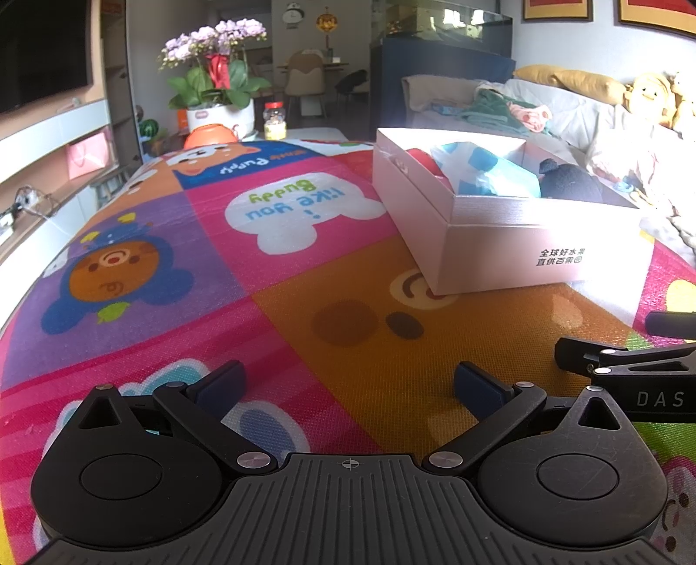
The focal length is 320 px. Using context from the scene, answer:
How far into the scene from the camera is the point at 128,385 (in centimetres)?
14.0

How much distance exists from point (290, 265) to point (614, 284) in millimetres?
272

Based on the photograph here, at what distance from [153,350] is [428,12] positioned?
8.802 ft

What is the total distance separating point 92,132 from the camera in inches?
59.36

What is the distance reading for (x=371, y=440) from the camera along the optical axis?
0.417 feet

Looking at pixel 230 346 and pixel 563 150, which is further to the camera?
pixel 563 150

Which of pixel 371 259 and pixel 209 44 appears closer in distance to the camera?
pixel 371 259

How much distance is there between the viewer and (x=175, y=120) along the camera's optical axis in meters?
2.961

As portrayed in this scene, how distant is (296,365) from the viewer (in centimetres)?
16.0

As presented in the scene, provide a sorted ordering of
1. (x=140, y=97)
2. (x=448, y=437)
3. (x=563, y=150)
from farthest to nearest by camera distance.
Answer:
(x=140, y=97) > (x=563, y=150) > (x=448, y=437)

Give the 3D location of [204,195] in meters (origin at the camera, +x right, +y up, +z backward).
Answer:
(-0.155, 0.097, -0.314)

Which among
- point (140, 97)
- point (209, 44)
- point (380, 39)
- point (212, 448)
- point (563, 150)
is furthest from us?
point (140, 97)

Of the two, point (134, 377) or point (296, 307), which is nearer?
point (134, 377)

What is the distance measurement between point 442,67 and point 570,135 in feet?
3.172

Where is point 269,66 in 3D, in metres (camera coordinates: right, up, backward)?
(-1.213, 3.365, -4.044)

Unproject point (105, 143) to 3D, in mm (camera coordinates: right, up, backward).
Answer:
(-1688, 991, -1609)

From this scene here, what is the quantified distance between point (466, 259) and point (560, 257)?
0.079m

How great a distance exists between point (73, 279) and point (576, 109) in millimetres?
1809

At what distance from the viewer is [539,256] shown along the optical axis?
0.628ft

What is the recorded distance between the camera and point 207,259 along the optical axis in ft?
0.771

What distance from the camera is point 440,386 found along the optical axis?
0.149m

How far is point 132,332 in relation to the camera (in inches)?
6.67

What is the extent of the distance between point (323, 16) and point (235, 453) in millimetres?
5648
